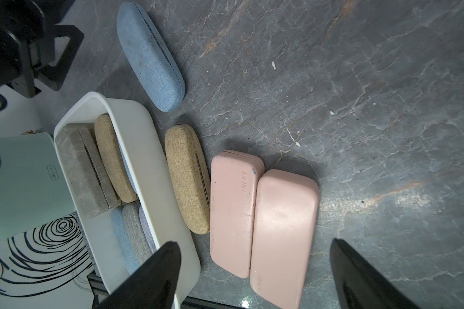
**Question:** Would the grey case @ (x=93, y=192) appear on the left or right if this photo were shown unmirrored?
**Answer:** Left

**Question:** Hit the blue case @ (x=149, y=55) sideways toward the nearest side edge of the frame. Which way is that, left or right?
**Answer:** Left

